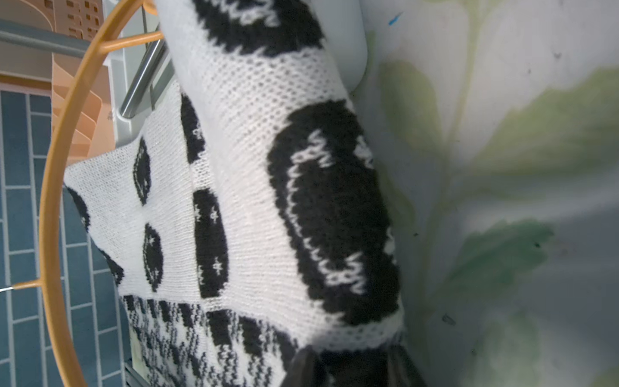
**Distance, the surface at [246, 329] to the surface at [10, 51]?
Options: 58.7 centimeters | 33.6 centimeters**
58.7 centimeters

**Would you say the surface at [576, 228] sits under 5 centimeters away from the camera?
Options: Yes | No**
No

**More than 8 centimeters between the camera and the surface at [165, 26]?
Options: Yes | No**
Yes

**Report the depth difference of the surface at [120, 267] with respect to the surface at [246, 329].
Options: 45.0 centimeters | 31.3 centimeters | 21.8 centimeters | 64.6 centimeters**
21.8 centimeters

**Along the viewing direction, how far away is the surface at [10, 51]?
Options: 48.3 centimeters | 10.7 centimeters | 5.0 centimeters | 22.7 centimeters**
48.3 centimeters

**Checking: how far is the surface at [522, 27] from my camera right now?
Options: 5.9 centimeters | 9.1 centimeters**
9.1 centimeters

